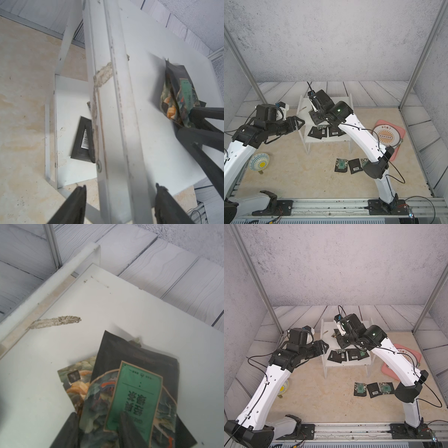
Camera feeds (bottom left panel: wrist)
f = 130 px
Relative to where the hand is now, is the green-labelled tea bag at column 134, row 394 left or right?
right
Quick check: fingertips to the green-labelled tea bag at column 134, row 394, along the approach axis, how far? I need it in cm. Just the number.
0.6
